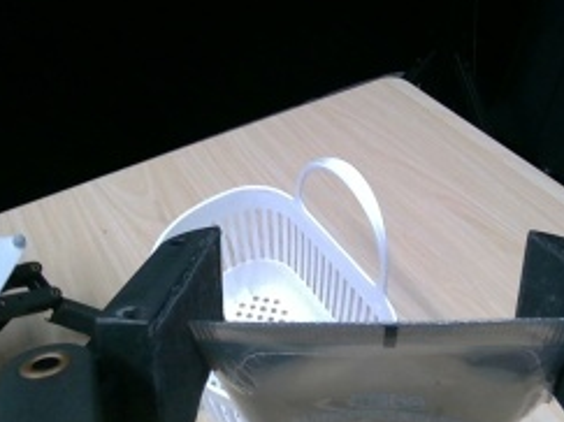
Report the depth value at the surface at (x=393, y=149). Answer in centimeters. Around 53.8 centimeters.
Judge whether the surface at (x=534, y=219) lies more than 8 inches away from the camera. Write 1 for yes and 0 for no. 1
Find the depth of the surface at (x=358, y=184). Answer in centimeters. Around 26.3 centimeters.
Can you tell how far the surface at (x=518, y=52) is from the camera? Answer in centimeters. Around 136.5 centimeters.
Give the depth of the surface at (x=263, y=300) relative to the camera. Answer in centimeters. Around 39.9 centimeters.
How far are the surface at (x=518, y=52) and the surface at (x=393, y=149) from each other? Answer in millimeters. Around 1057 millimeters.
